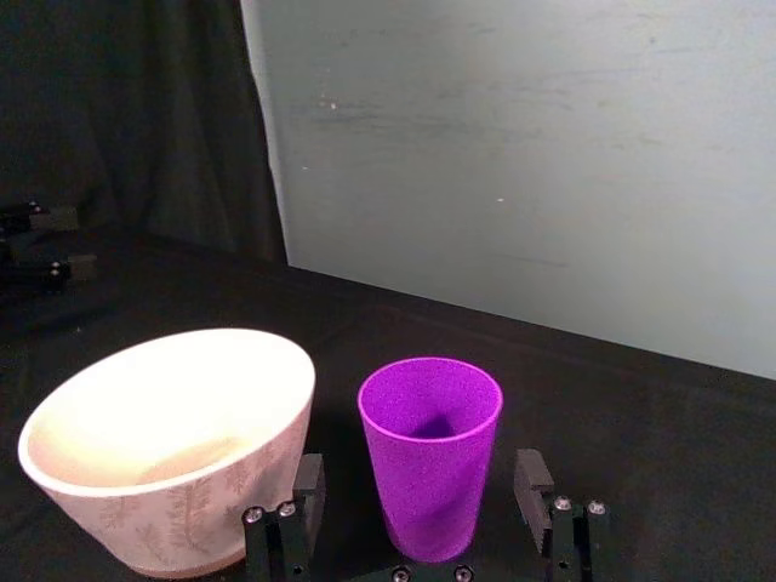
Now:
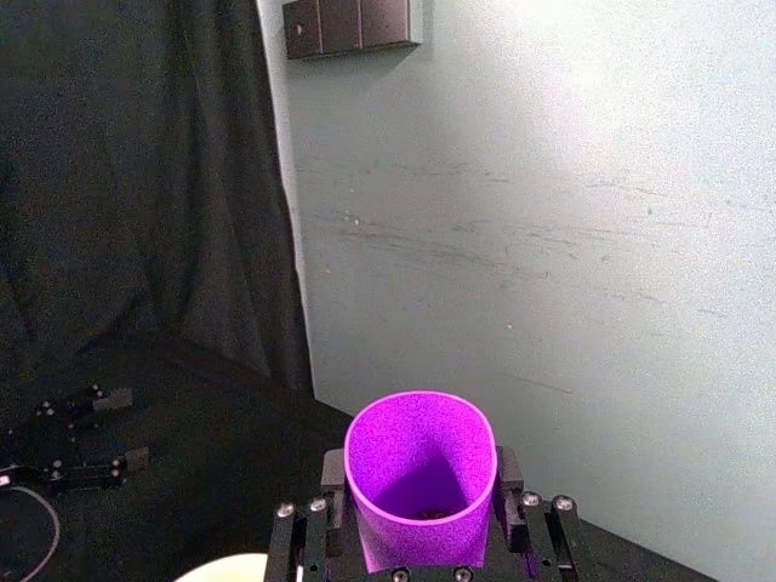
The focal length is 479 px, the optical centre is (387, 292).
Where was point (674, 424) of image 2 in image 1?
[677, 284]
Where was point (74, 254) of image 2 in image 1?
[18, 132]
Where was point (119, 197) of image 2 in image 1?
[67, 69]
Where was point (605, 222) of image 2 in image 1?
[603, 61]
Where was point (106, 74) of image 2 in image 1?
out of view
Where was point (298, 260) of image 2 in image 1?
[273, 158]
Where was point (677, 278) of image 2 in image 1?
[681, 114]
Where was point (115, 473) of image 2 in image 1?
[55, 273]
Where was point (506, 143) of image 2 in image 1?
out of view
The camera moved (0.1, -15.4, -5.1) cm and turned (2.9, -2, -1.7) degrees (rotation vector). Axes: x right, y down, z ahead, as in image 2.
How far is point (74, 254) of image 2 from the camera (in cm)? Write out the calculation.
In image 1: (18, 132)
Lens distortion: small
Without the rotation = (18, 132) rotated by (-2.9, 2, 1.7) degrees = (54, 152)
Shift in y = 152 − 254 = -102 px
Pixels from centre = 152 − 292 = -140 px
Depth = (focal length × move down − pixels from centre × move ahead) / shift = (479 × (-15.4) − (-140) × (-5.1)) / (-102) = (-7376.6 − 714) / (-102) = -8090.6 / (-102) = 79.3 cm
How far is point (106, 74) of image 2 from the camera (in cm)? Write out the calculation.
In image 1: out of view, so can't triangulate
Depth by eye ≈ 74.3 cm
